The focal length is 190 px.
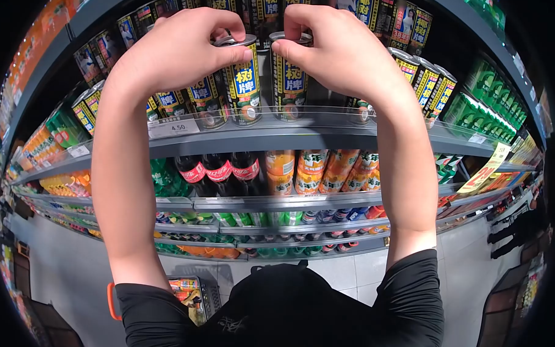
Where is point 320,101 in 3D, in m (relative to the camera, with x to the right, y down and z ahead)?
(0.081, -0.134, 0.321)

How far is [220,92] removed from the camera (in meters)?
0.244

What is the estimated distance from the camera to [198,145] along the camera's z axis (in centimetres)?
28.4

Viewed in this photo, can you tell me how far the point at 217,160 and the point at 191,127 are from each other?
128 mm

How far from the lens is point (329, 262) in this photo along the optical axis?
146.2cm

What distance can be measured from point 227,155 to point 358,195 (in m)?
0.385

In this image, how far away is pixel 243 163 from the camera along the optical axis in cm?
38.9

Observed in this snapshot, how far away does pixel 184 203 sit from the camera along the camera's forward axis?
1.671 ft

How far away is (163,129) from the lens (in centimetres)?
26.2

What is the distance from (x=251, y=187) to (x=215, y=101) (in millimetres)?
271

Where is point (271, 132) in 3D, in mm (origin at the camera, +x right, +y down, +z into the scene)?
(-9, -63, 282)

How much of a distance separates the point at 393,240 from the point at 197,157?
41.4 cm

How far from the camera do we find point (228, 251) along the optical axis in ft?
3.907

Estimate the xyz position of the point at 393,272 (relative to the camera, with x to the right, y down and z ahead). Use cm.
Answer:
(17.8, 14.7, 21.4)

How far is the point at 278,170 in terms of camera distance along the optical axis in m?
0.399

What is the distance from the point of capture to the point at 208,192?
0.486 meters
